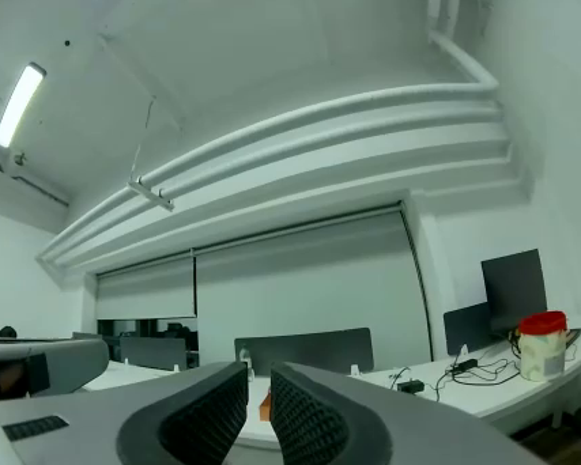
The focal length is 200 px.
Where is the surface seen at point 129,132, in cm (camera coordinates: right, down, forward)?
(-191.5, -132.8, 201.9)

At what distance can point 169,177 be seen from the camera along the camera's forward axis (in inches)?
46.92

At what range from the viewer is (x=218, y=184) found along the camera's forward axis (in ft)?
5.17

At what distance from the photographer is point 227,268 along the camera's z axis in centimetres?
165.4

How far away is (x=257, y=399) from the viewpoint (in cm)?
74.9

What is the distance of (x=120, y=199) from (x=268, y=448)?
1.75 m

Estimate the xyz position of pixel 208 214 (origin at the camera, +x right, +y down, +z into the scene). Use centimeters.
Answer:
(-67.5, -16.6, 164.5)

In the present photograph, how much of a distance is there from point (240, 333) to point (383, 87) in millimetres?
2331

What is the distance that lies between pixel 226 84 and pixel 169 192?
136.2 cm

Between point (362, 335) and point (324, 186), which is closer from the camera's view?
point (362, 335)

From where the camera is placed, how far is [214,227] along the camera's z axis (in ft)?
5.18

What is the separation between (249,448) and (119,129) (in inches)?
125.56

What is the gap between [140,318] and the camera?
1.73 metres

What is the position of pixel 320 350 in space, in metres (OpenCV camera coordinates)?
(0.184, 0.646, 1.042)

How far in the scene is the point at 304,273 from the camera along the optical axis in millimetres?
1481

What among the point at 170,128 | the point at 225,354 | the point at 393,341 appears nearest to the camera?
the point at 393,341

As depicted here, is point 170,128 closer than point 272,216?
No

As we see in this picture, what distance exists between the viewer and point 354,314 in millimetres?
1296

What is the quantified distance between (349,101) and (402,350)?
1447 millimetres

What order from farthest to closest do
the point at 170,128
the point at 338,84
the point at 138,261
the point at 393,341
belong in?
the point at 170,128, the point at 138,261, the point at 338,84, the point at 393,341

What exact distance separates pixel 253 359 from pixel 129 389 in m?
1.28

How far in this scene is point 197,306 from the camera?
160.1 centimetres

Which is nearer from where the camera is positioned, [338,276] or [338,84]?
[338,276]
